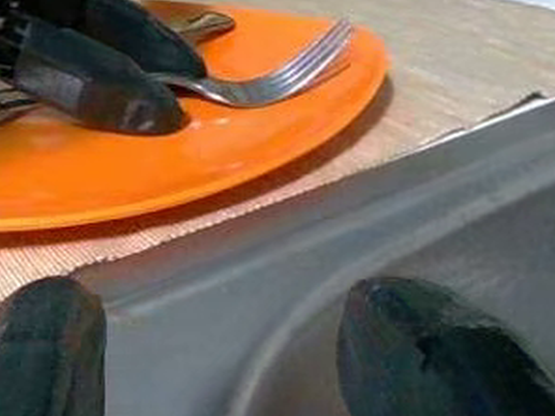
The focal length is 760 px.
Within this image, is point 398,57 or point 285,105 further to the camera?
point 398,57

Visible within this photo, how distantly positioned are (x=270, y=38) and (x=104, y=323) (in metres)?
0.269

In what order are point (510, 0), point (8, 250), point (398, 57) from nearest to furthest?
1. point (8, 250)
2. point (398, 57)
3. point (510, 0)

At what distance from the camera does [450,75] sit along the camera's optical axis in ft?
1.114

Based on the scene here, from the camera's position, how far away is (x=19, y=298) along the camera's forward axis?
9.0 centimetres

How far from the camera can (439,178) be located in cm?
25.8

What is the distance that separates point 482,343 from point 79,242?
0.159m

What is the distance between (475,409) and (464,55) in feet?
1.009

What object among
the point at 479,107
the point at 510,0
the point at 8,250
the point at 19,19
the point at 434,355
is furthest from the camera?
the point at 510,0

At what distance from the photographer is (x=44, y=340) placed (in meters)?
0.079

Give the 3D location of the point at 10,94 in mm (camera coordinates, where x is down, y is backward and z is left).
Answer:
(-44, -284, 104)

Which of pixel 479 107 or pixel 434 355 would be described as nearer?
pixel 434 355

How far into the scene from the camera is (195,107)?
0.970 feet

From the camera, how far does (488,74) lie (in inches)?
13.45

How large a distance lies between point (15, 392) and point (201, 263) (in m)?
0.142

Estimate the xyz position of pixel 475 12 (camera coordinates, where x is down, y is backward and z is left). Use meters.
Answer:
(-0.102, -0.416, -0.101)

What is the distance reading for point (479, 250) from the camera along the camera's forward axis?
0.256m

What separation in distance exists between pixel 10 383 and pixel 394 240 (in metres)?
0.170

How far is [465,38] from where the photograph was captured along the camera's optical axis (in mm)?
380

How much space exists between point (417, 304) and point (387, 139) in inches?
7.69

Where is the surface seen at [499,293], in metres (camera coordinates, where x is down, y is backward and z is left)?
(0.030, -0.272, -0.075)

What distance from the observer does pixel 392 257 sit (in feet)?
0.745

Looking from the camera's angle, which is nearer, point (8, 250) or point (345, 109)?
point (8, 250)
